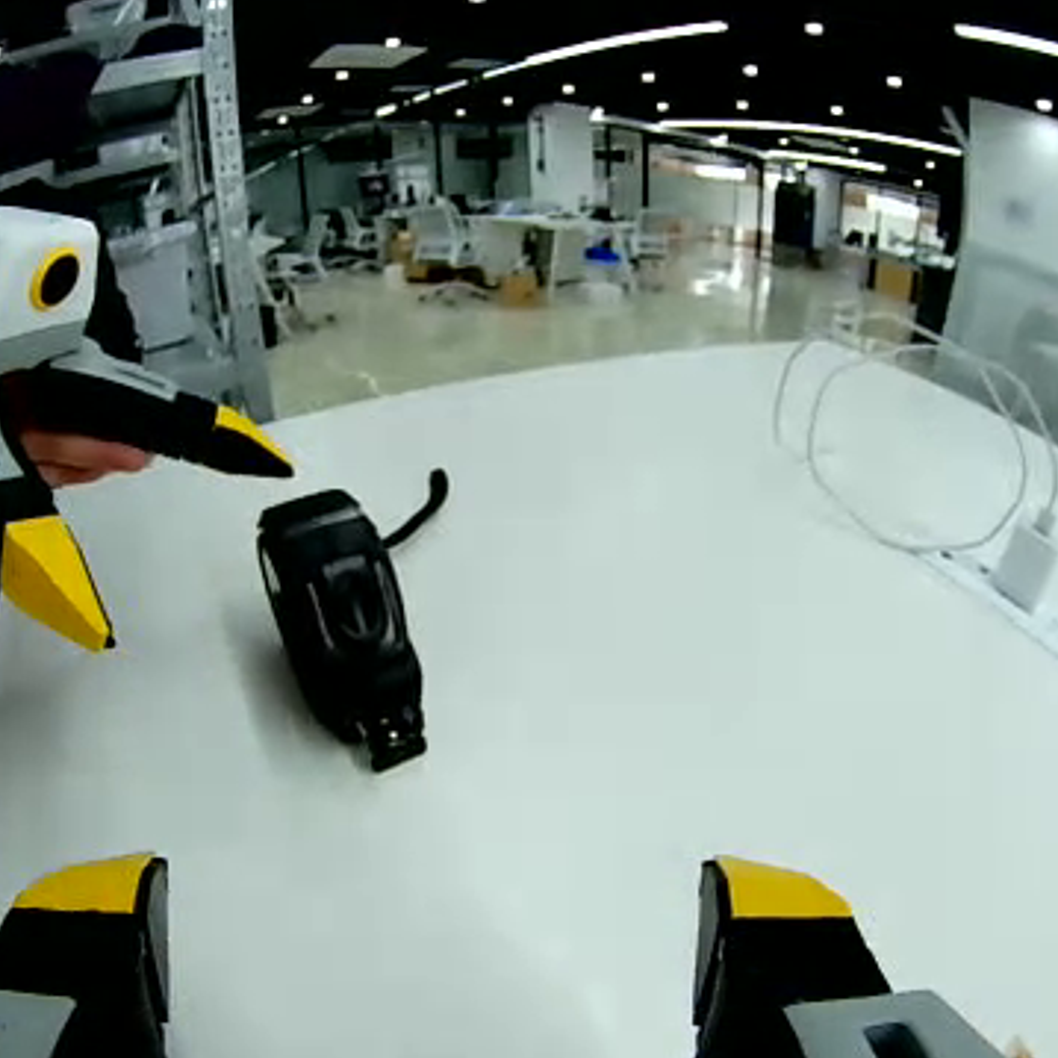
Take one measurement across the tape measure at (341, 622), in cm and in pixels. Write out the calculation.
True size ~ 9.9 cm
Edges: (333, 734), (352, 496)
Size in the image = sqrt((352 - 333)**2 + (734 - 496)**2) = 239 px
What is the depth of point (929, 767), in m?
0.202
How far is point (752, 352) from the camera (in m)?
0.725
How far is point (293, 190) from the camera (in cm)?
480.7
